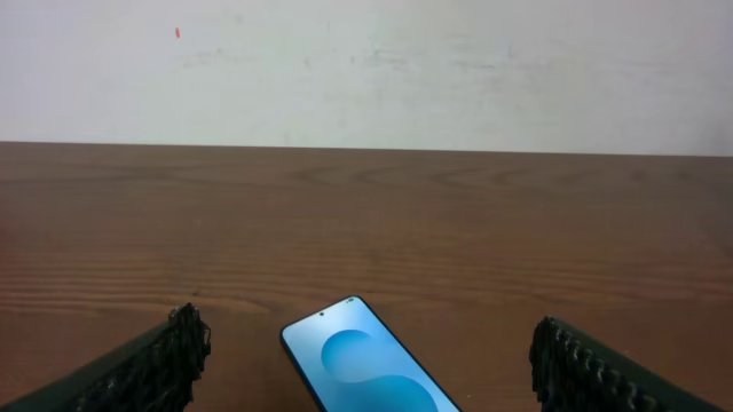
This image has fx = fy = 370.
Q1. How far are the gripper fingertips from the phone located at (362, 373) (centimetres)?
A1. About 18.7 centimetres

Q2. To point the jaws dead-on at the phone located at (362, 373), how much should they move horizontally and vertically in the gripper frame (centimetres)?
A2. 0.4 centimetres to the left, then 14.9 centimetres down

